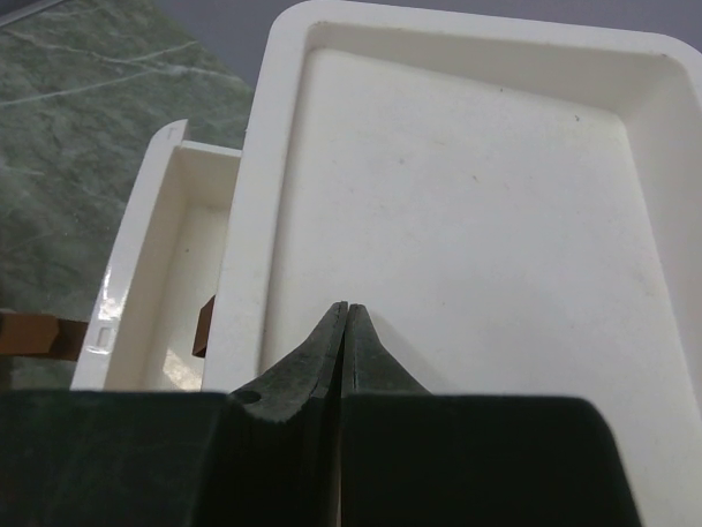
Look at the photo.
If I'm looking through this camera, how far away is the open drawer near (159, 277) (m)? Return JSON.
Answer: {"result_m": 0.283}
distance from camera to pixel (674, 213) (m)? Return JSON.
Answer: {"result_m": 0.188}
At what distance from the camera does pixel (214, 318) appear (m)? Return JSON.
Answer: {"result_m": 0.137}
